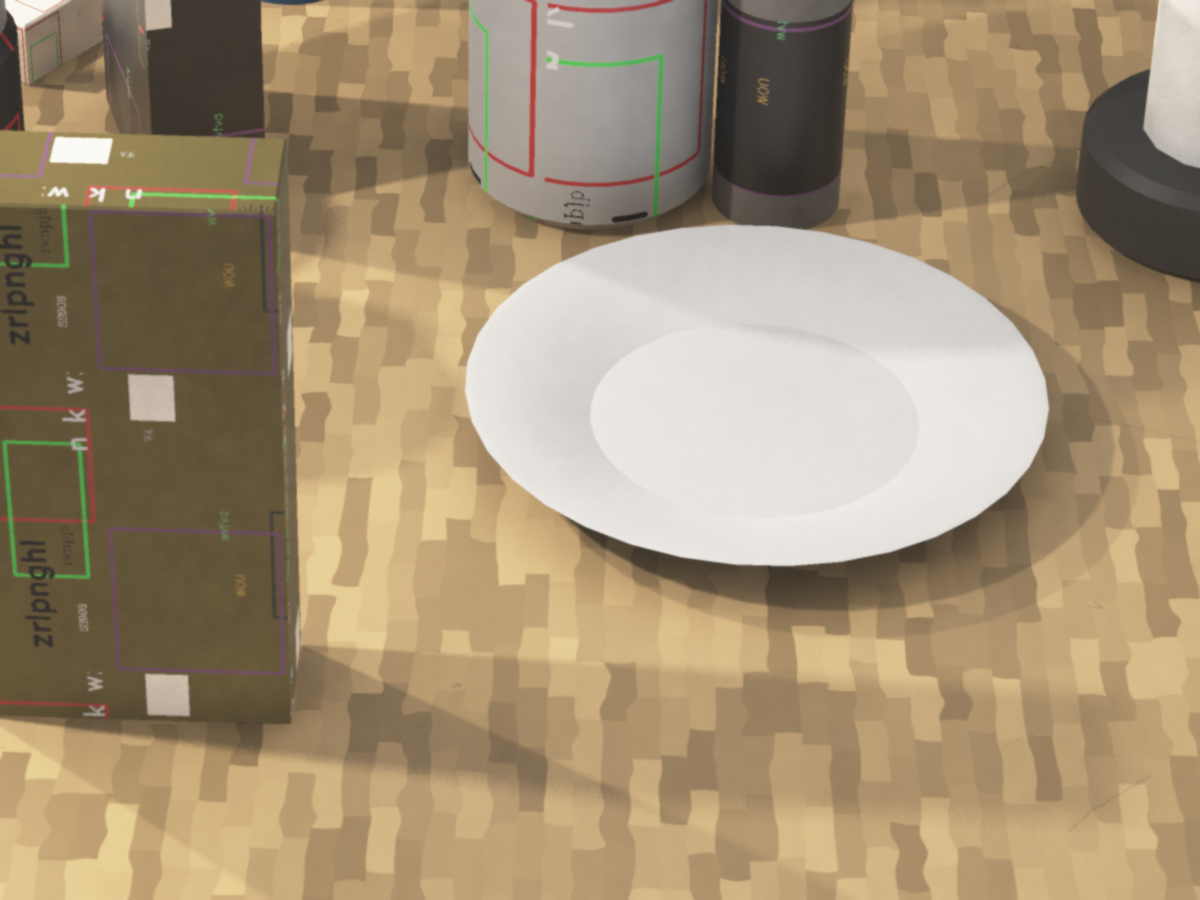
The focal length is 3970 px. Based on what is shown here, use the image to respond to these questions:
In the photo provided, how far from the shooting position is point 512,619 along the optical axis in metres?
1.223

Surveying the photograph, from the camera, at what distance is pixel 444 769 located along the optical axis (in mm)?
1166

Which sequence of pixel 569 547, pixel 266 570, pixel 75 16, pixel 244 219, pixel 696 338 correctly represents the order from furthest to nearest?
1. pixel 75 16
2. pixel 696 338
3. pixel 569 547
4. pixel 266 570
5. pixel 244 219

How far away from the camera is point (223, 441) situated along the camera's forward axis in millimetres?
1118

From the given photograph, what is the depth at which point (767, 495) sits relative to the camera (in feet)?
4.168

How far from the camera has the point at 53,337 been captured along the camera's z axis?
3.601ft

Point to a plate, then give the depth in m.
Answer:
[756, 395], 1.314 m

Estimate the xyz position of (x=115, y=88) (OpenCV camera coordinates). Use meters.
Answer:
(-0.175, -0.131, 1.435)

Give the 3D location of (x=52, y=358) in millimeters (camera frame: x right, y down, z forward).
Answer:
(-152, -25, 1102)

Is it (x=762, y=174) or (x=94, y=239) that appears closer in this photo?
(x=94, y=239)

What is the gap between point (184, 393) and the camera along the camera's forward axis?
1.108 meters

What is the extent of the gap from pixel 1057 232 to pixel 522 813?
1.190 ft

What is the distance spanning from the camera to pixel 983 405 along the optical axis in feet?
4.263

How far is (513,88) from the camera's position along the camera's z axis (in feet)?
4.491

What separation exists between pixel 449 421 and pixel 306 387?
0.051m

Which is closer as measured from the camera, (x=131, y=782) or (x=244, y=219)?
(x=244, y=219)

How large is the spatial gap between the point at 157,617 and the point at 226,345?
100 millimetres

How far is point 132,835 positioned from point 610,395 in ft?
0.838
